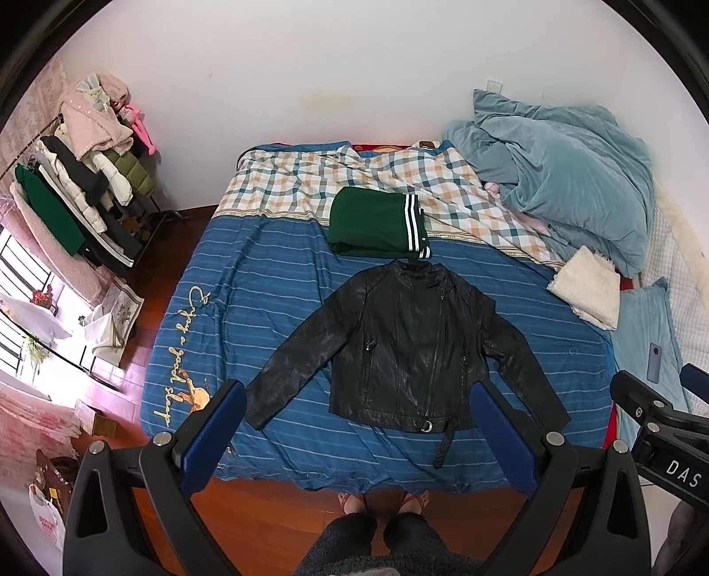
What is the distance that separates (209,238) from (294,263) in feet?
1.279

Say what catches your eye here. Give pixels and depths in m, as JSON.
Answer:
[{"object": "black leather jacket", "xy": [412, 341], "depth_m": 0.709}, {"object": "blue striped sheet", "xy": [275, 275], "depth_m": 0.839}, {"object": "folded green garment", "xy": [377, 222], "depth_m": 0.837}, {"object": "crumpled teal duvet", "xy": [572, 177], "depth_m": 0.622}, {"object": "bed", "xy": [554, 350], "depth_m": 0.659}, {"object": "plaid cover", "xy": [293, 182], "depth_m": 1.062}]

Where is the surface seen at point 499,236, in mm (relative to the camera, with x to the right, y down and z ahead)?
(515, -231, 856)

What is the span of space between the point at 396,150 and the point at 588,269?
3.252 feet

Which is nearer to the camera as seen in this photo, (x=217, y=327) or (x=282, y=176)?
(x=217, y=327)

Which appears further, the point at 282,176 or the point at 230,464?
the point at 282,176

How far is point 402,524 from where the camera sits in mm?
598

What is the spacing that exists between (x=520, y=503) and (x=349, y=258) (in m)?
1.294

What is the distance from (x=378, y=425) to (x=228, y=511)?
892mm

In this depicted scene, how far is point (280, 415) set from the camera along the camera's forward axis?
0.619m

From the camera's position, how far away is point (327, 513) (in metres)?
0.827

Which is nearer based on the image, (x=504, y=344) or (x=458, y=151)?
(x=504, y=344)

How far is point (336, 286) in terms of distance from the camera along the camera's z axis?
81.5 cm

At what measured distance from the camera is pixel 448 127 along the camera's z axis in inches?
40.87

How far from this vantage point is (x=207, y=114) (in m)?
1.042

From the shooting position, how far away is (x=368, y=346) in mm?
709

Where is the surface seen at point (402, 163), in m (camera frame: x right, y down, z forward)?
(0.202, -0.593, 1.055)

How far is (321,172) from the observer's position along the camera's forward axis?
1089 millimetres
